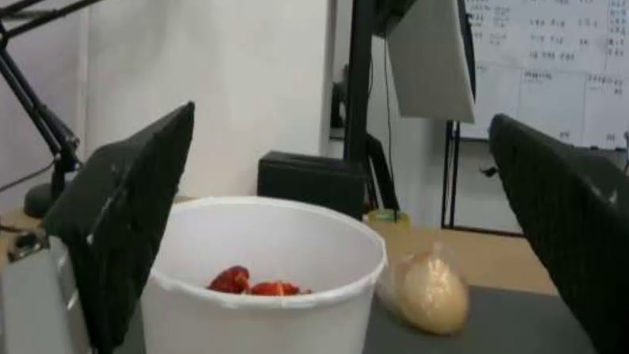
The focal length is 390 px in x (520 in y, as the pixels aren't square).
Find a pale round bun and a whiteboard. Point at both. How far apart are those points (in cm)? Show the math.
Pale round bun: pixel (434, 295), depth ≈ 42.9 cm
Whiteboard: pixel (584, 48), depth ≈ 269.0 cm
Difference across the image ≈ 188.0 cm
Depth difference = 269.0 - 42.9 = 226.1 cm
Straight-line distance = √(difference across the image² + depth difference²) = √(188.0² + 226.1²) = 294.0 cm
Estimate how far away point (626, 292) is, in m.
0.076
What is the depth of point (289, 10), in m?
0.846
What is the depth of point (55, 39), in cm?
84.7
